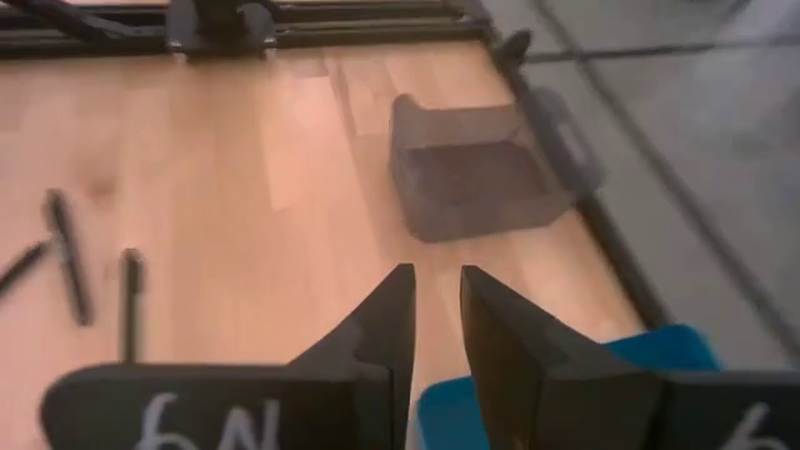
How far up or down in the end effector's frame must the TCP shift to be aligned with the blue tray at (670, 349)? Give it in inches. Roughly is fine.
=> The gripper should go 7 inches down.
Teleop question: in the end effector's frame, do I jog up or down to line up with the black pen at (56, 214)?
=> It's down in the gripper's frame.
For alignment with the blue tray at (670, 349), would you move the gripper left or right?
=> Right, judging by the image.
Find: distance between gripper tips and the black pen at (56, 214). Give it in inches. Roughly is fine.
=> Around 17 inches, I'd say.
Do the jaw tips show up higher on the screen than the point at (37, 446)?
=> Yes.
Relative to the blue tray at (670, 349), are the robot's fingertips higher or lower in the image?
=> In the image, the robot's fingertips appear higher than the blue tray at (670, 349).
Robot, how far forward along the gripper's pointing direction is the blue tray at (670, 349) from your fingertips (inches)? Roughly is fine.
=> Approximately 8 inches.
